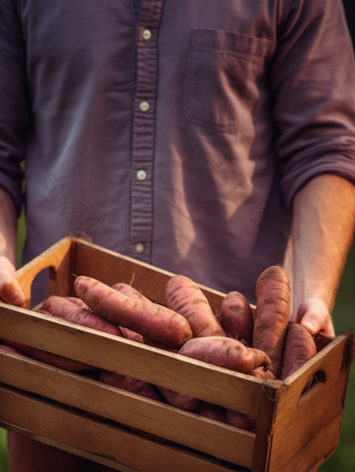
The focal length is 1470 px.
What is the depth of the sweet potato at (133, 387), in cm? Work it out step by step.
Edges: (98, 378), (160, 399)
True size ≈ 8.1 cm
Apparent size = √((160 - 98)² + (399 - 378)²) = 65 px
Depth = focal length × true size / apparent size = 1470 × 8.1 / 65 = 183.2 cm
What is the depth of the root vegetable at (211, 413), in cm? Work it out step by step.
Edges: (196, 409), (226, 419)
True size ≈ 3.9 cm
Apparent size = √((226 - 196)² + (419 - 409)²) = 32 px
Depth = focal length × true size / apparent size = 1470 × 3.9 / 32 = 179.2 cm
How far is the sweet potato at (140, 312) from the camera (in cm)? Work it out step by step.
Edges: (74, 281), (190, 338)
True size ≈ 16.3 cm
Apparent size = √((190 - 74)² + (338 - 281)²) = 129 px
Depth = focal length × true size / apparent size = 1470 × 16.3 / 129 = 185.7 cm
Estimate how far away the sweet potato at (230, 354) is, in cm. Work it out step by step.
Edges: (186, 342), (267, 366)
True size ≈ 10.3 cm
Apparent size = √((267 - 186)² + (366 - 342)²) = 84 px
Depth = focal length × true size / apparent size = 1470 × 10.3 / 84 = 180.3 cm
